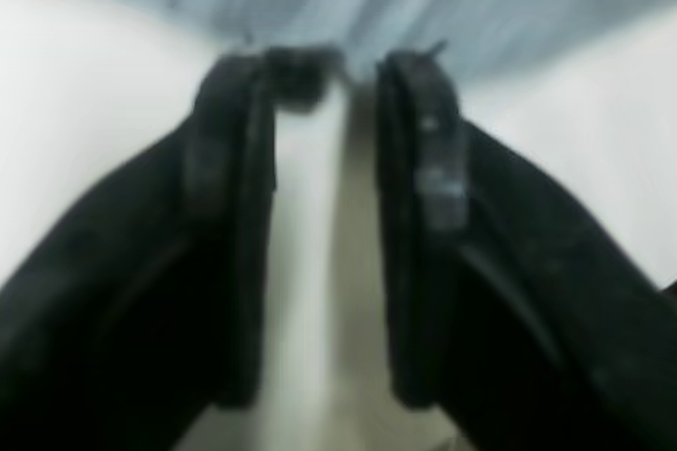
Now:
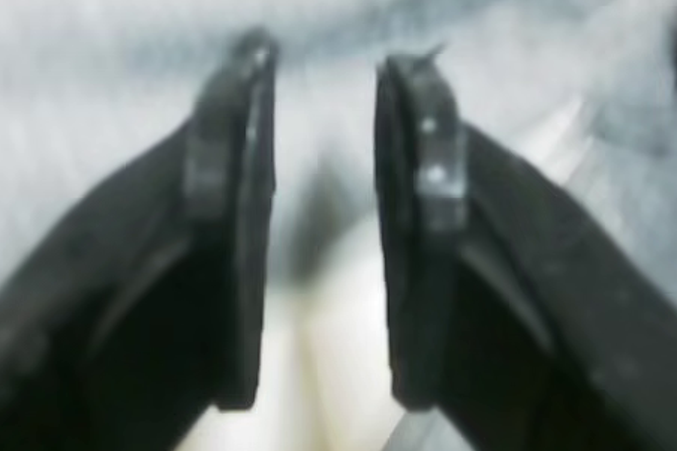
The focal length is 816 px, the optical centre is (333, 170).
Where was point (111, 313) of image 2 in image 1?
on the gripper
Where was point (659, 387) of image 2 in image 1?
on the gripper
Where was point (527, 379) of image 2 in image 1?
on the gripper
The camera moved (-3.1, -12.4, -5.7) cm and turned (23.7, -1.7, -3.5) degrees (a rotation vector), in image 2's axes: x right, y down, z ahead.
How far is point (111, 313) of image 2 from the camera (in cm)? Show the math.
In image 1: it moves with the camera, so can't triangulate
Depth ~ 7.8 cm
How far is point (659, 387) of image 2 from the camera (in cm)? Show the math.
In image 1: it moves with the camera, so can't triangulate
Depth ~ 6.5 cm
